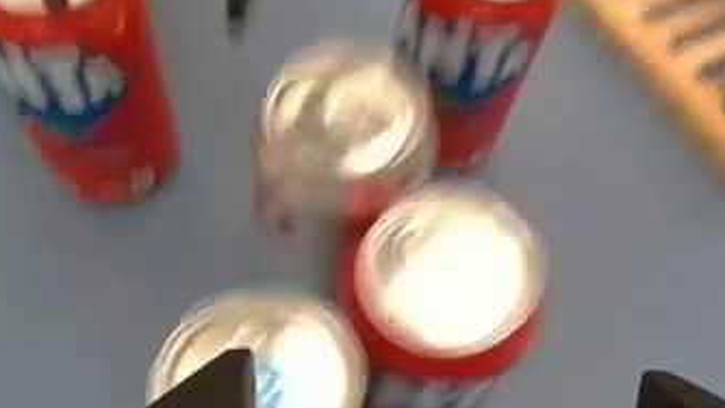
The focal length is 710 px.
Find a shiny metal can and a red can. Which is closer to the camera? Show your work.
Shiny metal can: at (443, 278), depth ~ 20.7 cm
Red can: at (77, 51), depth ~ 25.3 cm
Depths: 20.7 < 25.3
Closer: shiny metal can
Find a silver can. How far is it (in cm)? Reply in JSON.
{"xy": [274, 322], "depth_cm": 16.6}
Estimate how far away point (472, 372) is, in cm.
20.6
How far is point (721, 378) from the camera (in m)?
0.342
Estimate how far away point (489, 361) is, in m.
0.205
